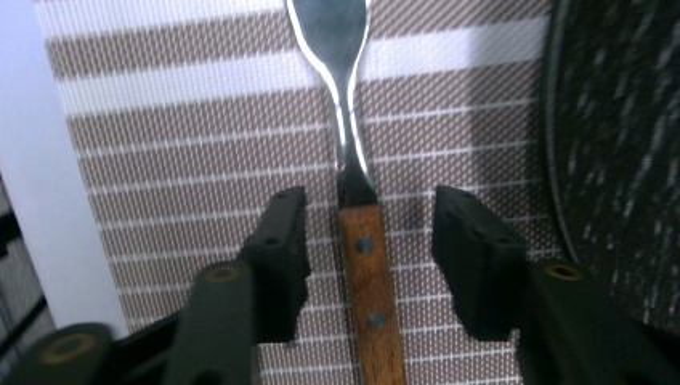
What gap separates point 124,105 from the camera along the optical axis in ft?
0.361

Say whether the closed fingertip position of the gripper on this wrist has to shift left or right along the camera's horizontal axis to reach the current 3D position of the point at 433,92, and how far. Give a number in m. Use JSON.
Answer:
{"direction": "right", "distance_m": 0.021}

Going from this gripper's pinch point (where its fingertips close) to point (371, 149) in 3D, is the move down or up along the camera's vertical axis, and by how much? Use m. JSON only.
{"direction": "up", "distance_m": 0.020}

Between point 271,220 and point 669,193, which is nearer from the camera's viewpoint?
point 271,220

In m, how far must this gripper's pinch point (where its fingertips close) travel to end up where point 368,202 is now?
0.004

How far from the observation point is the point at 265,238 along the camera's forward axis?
0.072 meters

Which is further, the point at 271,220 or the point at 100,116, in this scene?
the point at 100,116

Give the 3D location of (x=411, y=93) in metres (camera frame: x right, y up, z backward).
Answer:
(0.022, 0.031, -0.109)

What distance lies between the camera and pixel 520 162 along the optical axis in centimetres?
11.3

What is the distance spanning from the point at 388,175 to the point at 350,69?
36mm

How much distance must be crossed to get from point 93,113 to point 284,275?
0.089 meters

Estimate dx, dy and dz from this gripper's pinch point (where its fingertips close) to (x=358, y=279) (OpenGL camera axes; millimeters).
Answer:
(-3, -22, -2)

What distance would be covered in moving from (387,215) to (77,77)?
10.8cm

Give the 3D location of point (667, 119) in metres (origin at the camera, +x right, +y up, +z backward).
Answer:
(0.091, 0.020, -0.097)

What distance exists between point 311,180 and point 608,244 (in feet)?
0.297

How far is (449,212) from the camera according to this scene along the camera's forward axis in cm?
8.4

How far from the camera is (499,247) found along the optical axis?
6.8 centimetres

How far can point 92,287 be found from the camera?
128mm

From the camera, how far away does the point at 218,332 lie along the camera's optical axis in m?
0.052

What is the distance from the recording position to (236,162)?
115mm

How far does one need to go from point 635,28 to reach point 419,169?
6.5cm

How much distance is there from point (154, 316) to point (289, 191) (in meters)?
0.074

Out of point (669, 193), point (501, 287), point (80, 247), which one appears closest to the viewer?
point (501, 287)

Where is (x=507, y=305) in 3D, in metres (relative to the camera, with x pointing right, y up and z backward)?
(0.035, -0.024, -0.072)

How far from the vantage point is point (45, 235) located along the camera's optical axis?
0.122 m

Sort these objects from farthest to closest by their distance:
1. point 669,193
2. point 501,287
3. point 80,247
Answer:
point 80,247, point 669,193, point 501,287

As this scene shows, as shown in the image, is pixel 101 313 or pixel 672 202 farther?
pixel 101 313
